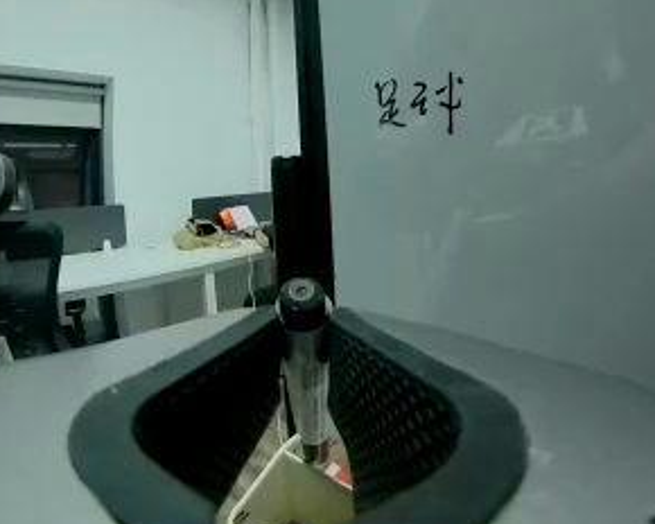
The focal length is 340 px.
What's the depth to the surface at (x=378, y=269)? In inches, please.
7.8
Judging by depth only, is the surface at (x=466, y=308) nearer to the viewer than the surface at (x=509, y=114)?
no
Which is nearer to the camera, would you say: the surface at (x=19, y=46) or the surface at (x=407, y=251)?
surface at (x=407, y=251)
how far is the surface at (x=407, y=251) from the surface at (x=19, y=46) in real life
In inches, please.
91.9
The surface at (x=466, y=308) and the surface at (x=378, y=269): distance? In inches, please.
2.0
